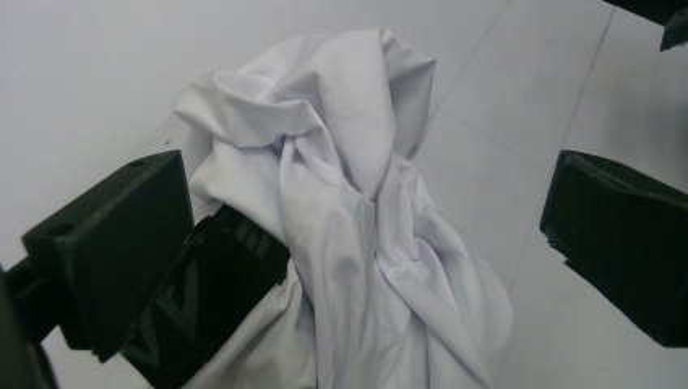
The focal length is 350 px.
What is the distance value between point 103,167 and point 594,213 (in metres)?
0.230

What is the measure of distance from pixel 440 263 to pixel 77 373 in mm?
171

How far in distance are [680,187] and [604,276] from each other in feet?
0.888

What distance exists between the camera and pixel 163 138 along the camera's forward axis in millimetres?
216

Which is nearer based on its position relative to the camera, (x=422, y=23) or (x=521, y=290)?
(x=521, y=290)

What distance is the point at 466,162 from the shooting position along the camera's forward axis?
9.42 inches

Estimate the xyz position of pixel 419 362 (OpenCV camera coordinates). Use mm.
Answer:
(31, 70, 147)

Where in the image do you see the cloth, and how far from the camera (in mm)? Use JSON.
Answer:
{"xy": [341, 162], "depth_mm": 163}

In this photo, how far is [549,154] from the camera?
0.254m

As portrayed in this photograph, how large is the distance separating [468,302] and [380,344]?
4.8cm

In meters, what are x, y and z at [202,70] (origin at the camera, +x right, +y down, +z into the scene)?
(-0.100, -0.087, 0.246)

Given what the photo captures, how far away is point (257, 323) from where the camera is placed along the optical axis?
0.380 ft

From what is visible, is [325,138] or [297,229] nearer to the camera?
[297,229]

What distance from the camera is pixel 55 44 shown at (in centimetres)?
23.9

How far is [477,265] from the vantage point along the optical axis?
17.5cm

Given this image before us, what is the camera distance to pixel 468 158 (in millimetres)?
241

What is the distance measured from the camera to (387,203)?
162 millimetres

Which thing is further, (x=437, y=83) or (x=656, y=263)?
(x=437, y=83)
